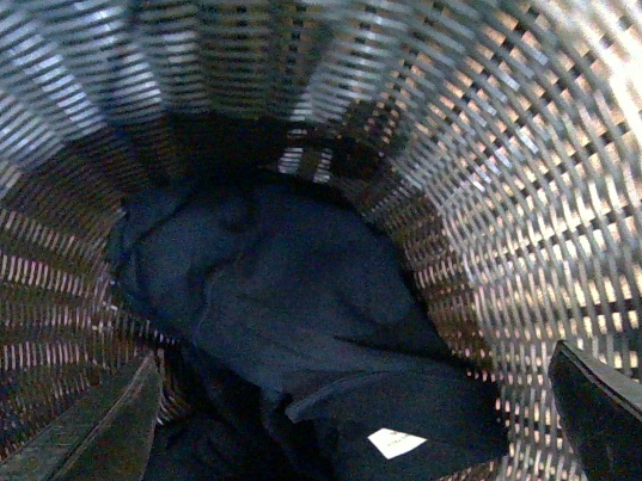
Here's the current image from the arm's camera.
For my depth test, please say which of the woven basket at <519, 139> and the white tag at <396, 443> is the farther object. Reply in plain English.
That's the white tag.
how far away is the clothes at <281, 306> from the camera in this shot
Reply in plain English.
It's 32.3 cm away.
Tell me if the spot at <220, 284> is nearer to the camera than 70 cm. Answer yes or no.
Yes
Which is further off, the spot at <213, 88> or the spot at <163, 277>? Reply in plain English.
Probably the spot at <163, 277>.
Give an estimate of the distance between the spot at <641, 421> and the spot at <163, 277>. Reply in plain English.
Somewhere around 33.9 cm.
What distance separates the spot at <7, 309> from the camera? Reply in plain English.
32.4 cm or so.
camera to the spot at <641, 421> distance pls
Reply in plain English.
I'd say 7.6 cm.
